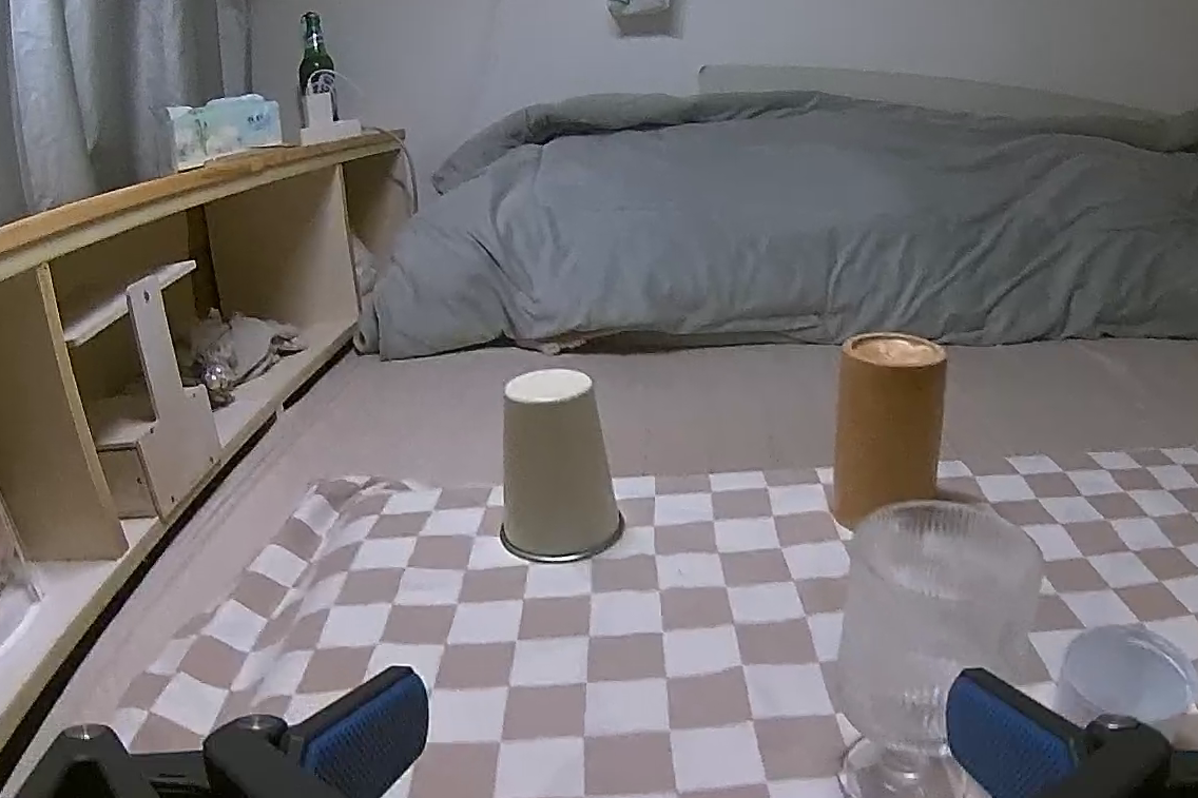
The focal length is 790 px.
> how far away is the checkered cloth at pixel <633, 718> from the camera in this shot
(Unit: millimetres)
Maybe 373 mm.
> At what distance from the camera does the beige cup at pixel <557, 480> appear in millimetres?
Looks like 487 mm.
> Need the beige cup at pixel <557, 480>'s length. (Unit: millimetres)
Probably 122 mm.
> I need the width of the beige cup at pixel <557, 480>. (Unit: millimetres)
I'd estimate 67 mm.
